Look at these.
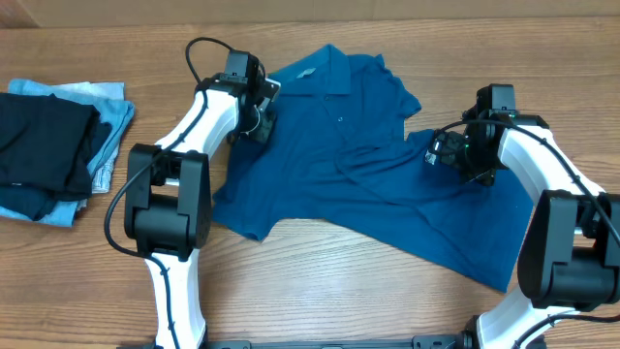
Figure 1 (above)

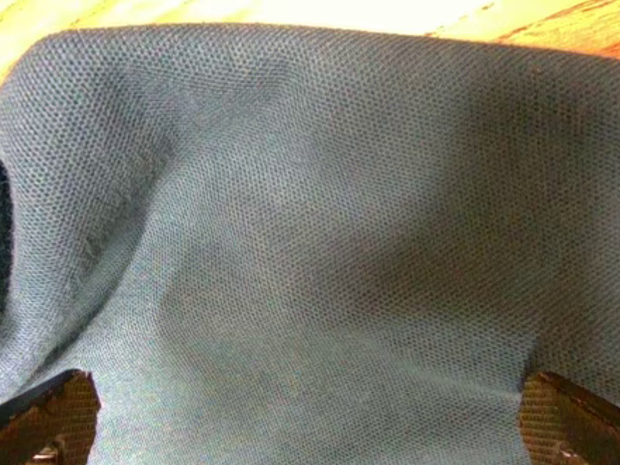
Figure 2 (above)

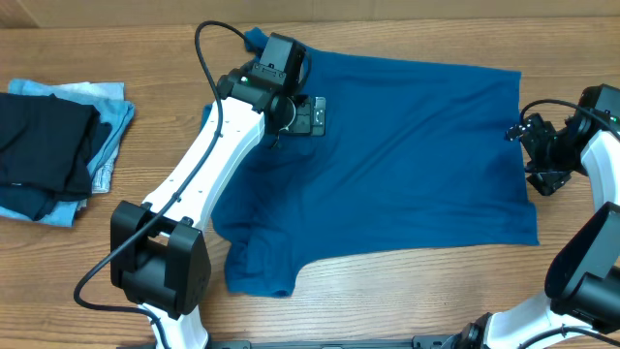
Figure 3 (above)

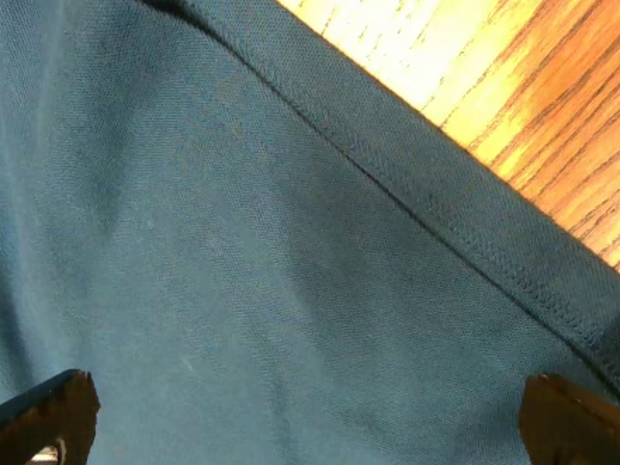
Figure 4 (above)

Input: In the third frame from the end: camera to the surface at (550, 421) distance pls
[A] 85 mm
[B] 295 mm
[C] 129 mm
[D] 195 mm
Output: [A]
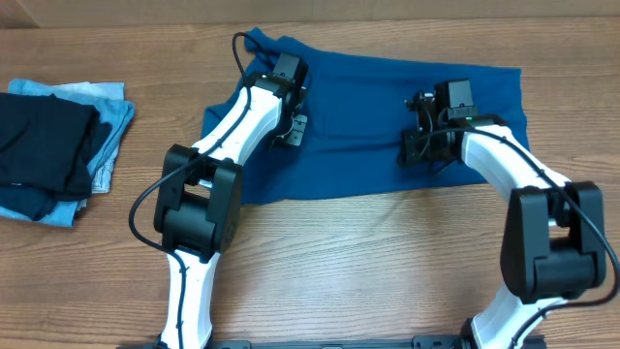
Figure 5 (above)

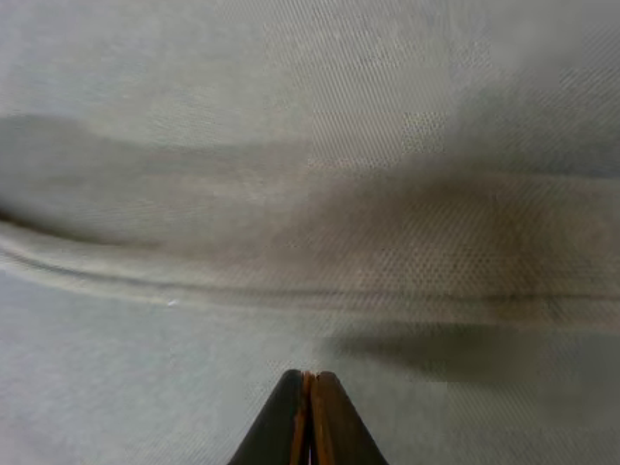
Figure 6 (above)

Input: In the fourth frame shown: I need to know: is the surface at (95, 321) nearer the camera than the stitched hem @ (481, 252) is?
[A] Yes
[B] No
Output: [B]
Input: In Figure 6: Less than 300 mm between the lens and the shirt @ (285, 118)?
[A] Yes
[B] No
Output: [A]
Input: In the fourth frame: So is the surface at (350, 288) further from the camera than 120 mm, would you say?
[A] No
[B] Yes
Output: [B]
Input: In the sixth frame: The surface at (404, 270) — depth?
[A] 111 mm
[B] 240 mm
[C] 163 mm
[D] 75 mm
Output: [A]
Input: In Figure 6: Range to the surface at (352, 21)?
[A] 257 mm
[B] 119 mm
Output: [B]
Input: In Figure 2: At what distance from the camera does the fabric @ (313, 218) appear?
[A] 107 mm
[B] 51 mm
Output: [A]
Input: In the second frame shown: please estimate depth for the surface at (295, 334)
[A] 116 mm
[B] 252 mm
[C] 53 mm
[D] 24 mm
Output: [A]
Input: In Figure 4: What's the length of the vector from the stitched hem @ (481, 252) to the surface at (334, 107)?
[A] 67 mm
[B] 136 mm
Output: [A]
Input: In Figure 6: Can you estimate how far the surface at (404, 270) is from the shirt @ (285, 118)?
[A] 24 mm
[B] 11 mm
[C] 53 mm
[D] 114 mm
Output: [C]
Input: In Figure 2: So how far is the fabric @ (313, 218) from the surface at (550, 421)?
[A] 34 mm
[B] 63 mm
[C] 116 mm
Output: [B]
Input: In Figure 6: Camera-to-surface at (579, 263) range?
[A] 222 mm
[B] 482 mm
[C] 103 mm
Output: [C]
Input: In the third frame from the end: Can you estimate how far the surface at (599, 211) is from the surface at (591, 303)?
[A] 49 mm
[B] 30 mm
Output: [B]
